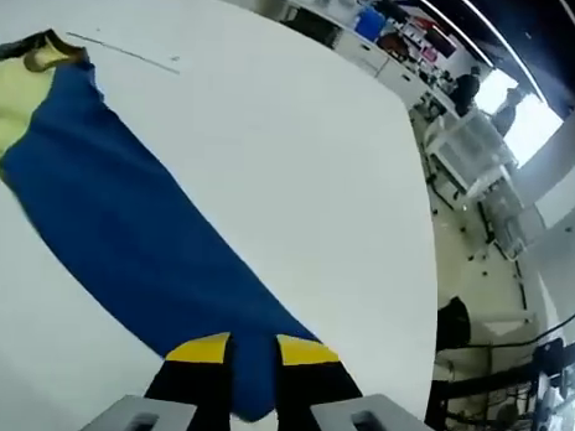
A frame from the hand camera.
Operator: What's the camera depth reading for pixel (231, 107)?
(A) 18.8 inches
(B) 12.5 inches
Robot: B
Operator: Which has the larger distance to the camera, pixel (108, 399) or pixel (143, 157)?
(A) pixel (143, 157)
(B) pixel (108, 399)
Robot: A
Operator: Pixel (254, 9) vs pixel (120, 143), which is nearer the lens?
(A) pixel (254, 9)
(B) pixel (120, 143)
Robot: B
Operator: What is the direct line distance between pixel (120, 143) and pixel (108, 399)?
(A) 1.9 inches
(B) 17.9 inches
(C) 4.0 inches
(D) 8.4 inches
Robot: D
Operator: Judge whether pixel (145, 180) lies more than 20 inches away from the camera.
(A) Yes
(B) No
Robot: B
Operator: What's the 3D distance pixel (145, 180) to pixel (231, 107)?
(A) 14.2 inches
(B) 9.8 inches
(C) 4.6 inches
(D) 6.7 inches
Robot: D
Operator: Distance of pixel (74, 57) from the lens?
(A) 18.7 inches
(B) 8.7 inches
Robot: B
Operator: Judging from the image, how far is pixel (254, 9) from pixel (74, 57)?
(A) 46.5 inches
(B) 24.9 inches
(C) 161.4 inches
(D) 86.6 inches
Robot: D
